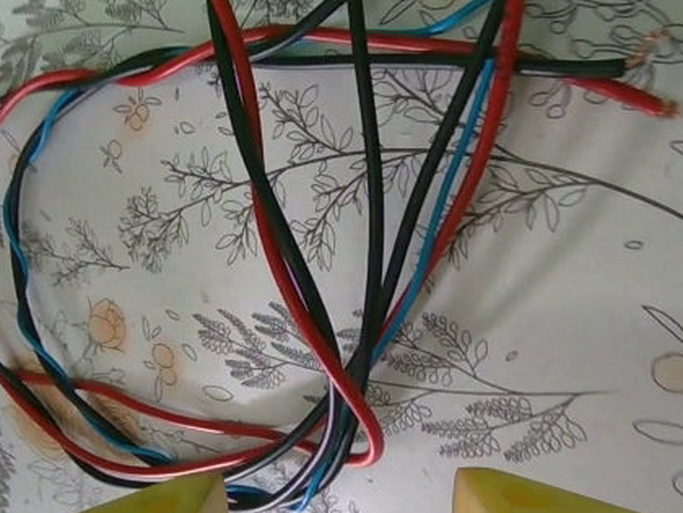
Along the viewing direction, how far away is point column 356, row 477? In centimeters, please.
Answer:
16.4 centimeters
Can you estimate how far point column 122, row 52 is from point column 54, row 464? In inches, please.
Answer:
6.1 inches
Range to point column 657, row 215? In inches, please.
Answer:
4.6 inches
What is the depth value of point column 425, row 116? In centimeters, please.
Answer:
13.8 centimeters
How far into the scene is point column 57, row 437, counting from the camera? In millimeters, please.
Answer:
219 millimeters
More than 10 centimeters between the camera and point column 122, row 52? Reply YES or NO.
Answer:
YES
